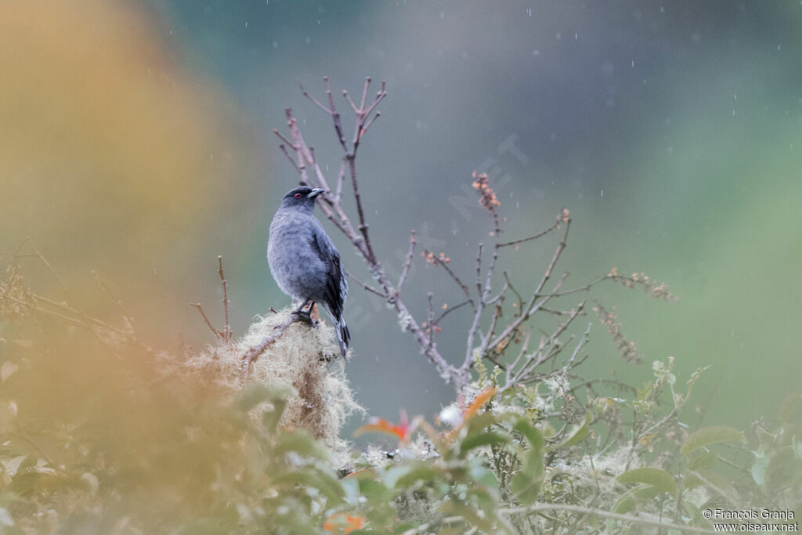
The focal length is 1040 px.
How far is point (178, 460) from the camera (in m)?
0.954
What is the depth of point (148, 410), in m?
0.968
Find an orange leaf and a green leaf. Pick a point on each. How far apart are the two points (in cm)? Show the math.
Orange leaf: pixel (388, 428), depth ≈ 98.8 cm
Green leaf: pixel (710, 438), depth ≈ 104.9 cm
Offset in the image plane ≈ 32.6 cm
Depth offset = 104.9 - 98.8 = 6.1 cm
Total distance = √(offset in the image plane² + depth offset²) = √(32.6² + 6.1²) = 33.2 cm
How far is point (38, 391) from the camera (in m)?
1.036
